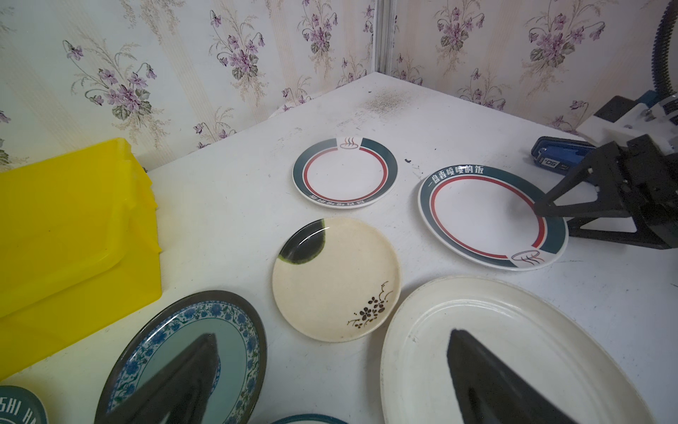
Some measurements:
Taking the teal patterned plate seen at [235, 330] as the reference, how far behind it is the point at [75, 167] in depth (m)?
0.092 m.

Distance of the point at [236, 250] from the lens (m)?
0.332 m.

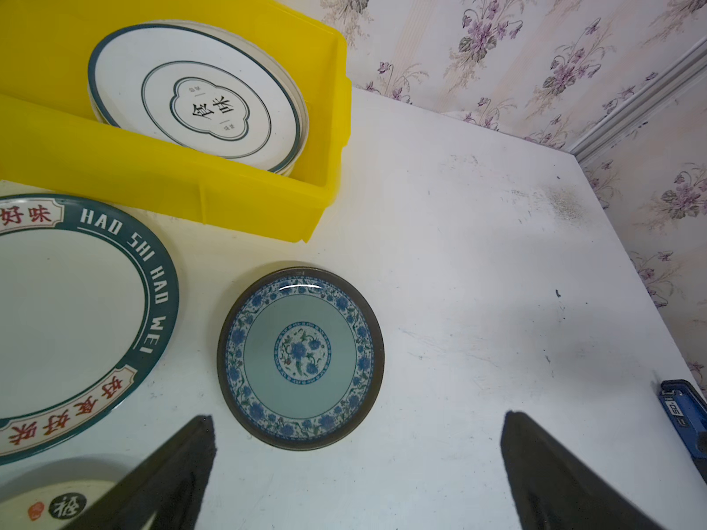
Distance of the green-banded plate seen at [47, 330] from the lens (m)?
0.225 m.

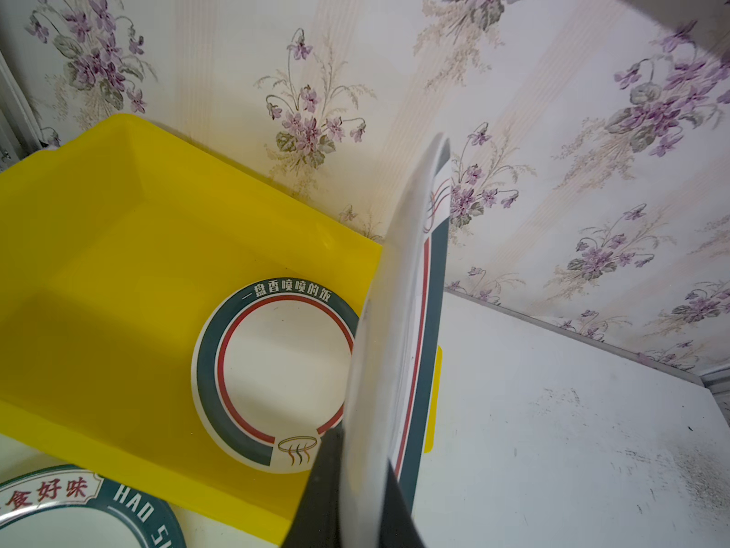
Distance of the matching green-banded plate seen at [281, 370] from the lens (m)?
0.306 m.

